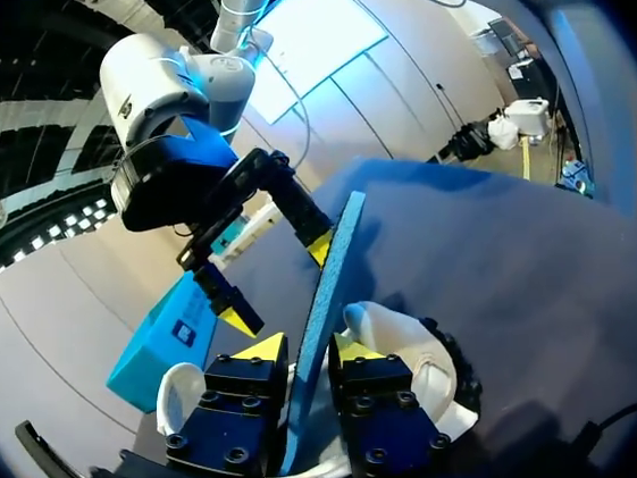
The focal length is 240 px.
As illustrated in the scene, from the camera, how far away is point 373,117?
6.147 ft

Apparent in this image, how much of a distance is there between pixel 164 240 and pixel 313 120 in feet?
6.839

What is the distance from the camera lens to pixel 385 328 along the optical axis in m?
0.104

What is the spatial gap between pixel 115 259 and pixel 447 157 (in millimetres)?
3414

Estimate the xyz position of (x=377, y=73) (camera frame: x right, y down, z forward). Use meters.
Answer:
(0.529, -1.448, 1.691)

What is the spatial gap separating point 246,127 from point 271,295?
1942mm

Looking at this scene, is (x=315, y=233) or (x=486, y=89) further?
(x=486, y=89)

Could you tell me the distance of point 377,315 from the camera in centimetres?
10.9

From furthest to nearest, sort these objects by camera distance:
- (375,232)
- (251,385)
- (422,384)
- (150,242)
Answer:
(150,242) → (375,232) → (422,384) → (251,385)

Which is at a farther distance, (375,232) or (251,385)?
(375,232)

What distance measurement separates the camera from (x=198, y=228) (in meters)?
0.188

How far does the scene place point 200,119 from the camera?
0.184 metres

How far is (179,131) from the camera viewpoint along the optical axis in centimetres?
14.6

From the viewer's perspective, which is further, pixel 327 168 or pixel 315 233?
pixel 327 168

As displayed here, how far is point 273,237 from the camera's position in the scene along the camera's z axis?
83.6cm

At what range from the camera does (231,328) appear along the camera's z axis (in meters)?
0.484

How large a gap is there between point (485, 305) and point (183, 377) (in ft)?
0.787

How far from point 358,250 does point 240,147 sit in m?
2.031

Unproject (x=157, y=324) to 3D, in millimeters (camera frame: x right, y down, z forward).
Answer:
(-329, 174, 389)

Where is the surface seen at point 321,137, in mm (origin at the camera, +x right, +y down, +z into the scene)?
(35, -875, 1952)

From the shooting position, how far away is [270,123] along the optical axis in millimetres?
1562

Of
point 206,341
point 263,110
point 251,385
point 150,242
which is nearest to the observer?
point 251,385

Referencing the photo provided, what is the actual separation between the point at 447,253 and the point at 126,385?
68.8cm
